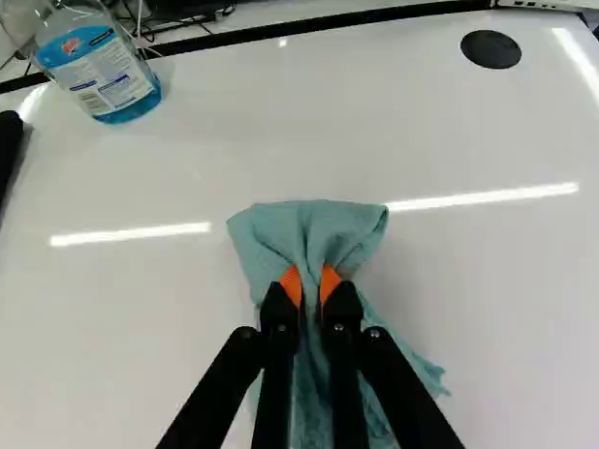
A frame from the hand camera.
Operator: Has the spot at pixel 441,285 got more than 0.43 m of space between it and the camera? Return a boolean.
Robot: False
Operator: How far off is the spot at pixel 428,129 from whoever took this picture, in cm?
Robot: It's about 30.7 cm away.
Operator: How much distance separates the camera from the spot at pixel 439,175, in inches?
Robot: That's 11.0 in.
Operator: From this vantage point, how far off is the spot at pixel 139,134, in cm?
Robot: Roughly 35.4 cm.
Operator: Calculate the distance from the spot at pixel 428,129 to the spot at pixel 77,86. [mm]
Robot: Roughly 461 mm.
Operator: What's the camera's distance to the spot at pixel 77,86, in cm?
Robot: 30.7 cm, roughly.
